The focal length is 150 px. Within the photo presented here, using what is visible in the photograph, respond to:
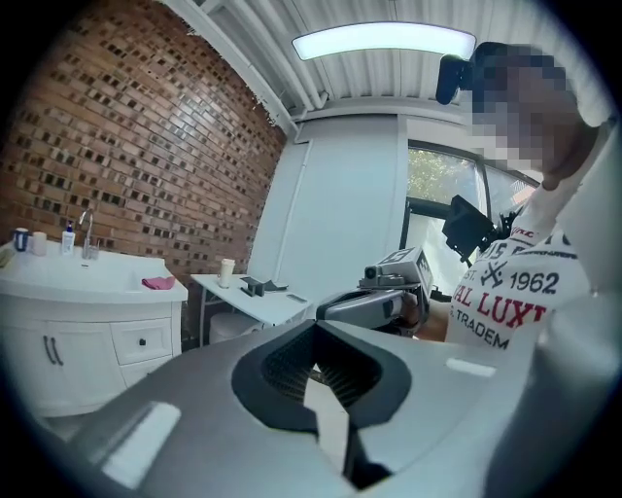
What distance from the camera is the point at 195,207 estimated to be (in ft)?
3.73

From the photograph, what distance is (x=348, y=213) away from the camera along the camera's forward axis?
1.57 m

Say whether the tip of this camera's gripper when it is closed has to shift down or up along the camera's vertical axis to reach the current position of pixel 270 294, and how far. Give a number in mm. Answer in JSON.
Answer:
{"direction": "down", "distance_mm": 357}

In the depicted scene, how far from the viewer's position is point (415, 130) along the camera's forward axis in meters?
1.44

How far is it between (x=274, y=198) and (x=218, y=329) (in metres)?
1.67

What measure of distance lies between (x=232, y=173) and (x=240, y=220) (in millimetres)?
562

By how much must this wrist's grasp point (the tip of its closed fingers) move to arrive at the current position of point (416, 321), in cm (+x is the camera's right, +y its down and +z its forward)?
(12.9, 4.7, 4.7)

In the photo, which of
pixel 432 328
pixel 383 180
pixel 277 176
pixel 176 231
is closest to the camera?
pixel 432 328

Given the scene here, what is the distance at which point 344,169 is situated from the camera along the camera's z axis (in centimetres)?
170.7

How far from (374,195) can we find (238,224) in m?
1.62

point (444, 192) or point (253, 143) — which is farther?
point (253, 143)

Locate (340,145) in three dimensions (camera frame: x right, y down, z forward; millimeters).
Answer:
(396, -1418, 1816)

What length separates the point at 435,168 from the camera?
1.32 metres

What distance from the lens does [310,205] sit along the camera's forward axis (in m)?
1.75

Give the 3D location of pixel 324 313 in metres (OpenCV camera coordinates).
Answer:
(0.011, 0.068, 0.138)

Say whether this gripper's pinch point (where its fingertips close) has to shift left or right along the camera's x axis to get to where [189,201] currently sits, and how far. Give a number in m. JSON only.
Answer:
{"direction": "left", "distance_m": 1.130}

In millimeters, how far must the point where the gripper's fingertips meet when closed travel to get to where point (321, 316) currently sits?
34

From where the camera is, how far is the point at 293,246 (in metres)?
1.70

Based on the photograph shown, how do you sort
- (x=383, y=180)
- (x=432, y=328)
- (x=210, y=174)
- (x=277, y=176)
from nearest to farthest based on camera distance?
1. (x=432, y=328)
2. (x=210, y=174)
3. (x=383, y=180)
4. (x=277, y=176)

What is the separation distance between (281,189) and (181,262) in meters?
1.51

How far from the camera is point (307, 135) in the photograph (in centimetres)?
208.0

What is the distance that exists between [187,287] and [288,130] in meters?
2.78

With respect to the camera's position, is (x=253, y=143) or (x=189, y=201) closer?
(x=189, y=201)

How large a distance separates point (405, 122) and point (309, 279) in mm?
2557

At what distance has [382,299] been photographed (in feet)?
0.48

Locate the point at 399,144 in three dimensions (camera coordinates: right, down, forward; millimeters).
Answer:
(1139, -1323, 1519)

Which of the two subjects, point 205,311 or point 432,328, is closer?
point 432,328
